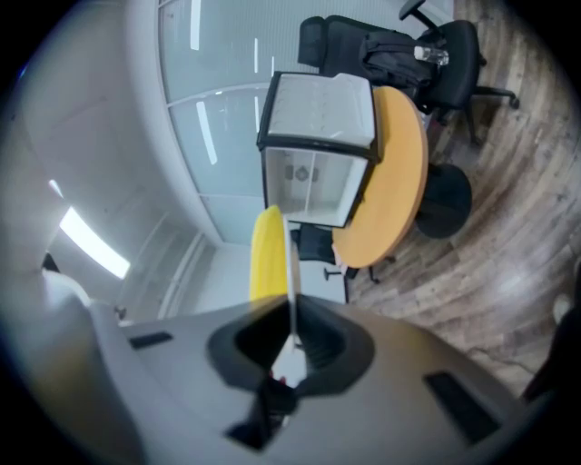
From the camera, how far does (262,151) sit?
0.470 meters

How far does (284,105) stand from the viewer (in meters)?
0.401

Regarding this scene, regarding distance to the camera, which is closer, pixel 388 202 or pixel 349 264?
pixel 388 202

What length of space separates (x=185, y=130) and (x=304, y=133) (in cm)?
129.0

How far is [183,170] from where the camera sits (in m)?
1.237

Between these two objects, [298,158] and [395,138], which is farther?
[298,158]

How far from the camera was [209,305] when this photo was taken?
1793 mm

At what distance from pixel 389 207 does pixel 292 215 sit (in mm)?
464

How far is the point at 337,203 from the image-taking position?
2.611ft

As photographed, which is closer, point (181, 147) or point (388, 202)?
point (388, 202)

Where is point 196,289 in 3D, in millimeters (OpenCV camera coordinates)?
(-1614, 999, 1928)

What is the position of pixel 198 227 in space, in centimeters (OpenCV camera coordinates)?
(-157.5, -4.3, 203.5)

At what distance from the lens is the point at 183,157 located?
1.122 m

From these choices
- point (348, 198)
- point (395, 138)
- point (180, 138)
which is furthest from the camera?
point (180, 138)

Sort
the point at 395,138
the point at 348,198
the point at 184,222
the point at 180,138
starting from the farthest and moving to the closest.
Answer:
1. the point at 184,222
2. the point at 180,138
3. the point at 348,198
4. the point at 395,138

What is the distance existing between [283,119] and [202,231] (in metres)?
2.299

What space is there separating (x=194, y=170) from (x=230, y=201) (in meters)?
0.540

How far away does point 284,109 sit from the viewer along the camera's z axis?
40.2cm

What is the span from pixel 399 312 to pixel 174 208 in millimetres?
3055

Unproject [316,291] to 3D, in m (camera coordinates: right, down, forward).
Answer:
(0.378, 0.973, 2.024)

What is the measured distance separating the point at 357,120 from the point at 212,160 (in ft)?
4.304

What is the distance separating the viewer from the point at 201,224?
1.961 meters

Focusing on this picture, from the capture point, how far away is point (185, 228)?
6.805 feet
